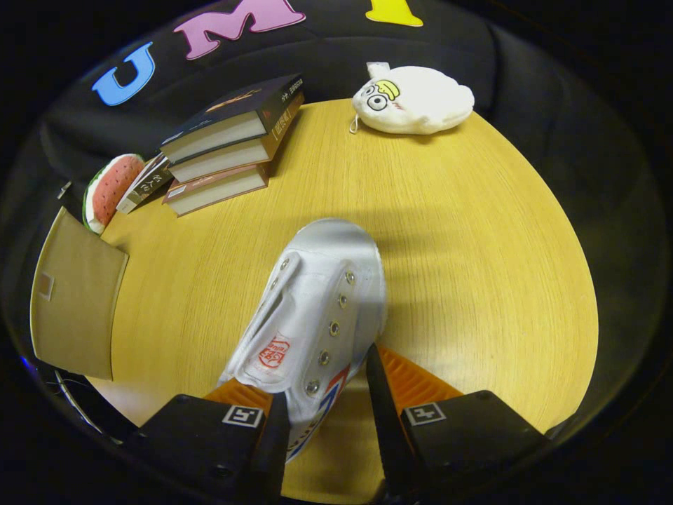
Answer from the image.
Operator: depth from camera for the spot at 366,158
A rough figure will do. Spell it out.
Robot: Twenty-eight centimetres.
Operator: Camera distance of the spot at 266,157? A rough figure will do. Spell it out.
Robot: Twenty-five centimetres.
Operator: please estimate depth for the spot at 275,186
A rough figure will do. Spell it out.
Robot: Twenty-nine centimetres.
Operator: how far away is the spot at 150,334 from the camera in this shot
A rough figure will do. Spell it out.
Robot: Twenty centimetres.
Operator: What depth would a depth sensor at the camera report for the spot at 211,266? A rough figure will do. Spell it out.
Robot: Twenty-three centimetres.
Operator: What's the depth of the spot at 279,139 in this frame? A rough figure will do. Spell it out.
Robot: Twenty-seven centimetres.
